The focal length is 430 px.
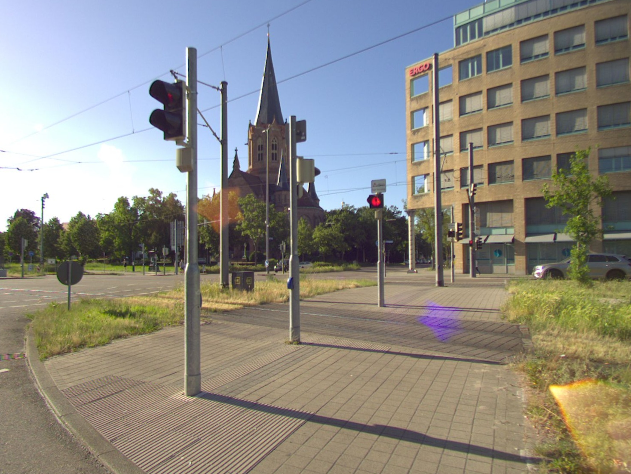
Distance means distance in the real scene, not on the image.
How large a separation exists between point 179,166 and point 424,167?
45.2 m

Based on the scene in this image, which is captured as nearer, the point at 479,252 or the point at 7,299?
the point at 7,299

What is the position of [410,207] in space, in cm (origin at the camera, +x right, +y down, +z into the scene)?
(1031, -313, 4824)

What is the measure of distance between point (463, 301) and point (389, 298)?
2.26 meters

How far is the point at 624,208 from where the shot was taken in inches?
1478

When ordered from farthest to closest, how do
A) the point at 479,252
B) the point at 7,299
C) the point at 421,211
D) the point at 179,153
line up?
the point at 421,211 → the point at 479,252 → the point at 7,299 → the point at 179,153

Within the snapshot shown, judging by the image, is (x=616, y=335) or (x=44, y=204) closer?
(x=616, y=335)

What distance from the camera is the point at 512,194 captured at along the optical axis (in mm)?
41264

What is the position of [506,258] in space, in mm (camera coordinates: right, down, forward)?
(17731, 1993, 42082)

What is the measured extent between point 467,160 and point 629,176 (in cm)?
1263

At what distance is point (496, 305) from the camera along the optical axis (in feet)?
39.8

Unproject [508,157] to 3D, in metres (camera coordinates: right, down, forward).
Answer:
(17.67, -7.07, 41.61)

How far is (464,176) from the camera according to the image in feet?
145

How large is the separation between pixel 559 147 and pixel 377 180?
112 feet

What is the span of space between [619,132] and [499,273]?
1454 cm

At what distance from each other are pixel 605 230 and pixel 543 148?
983 inches

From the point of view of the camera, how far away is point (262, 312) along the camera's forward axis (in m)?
10.8

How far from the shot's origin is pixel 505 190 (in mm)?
41620

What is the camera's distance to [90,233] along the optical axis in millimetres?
55140

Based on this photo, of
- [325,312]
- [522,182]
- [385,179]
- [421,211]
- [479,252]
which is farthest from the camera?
[421,211]

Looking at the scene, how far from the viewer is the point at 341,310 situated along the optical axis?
10989 mm

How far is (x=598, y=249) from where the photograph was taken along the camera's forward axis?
3764 cm

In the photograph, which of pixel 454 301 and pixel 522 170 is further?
pixel 522 170
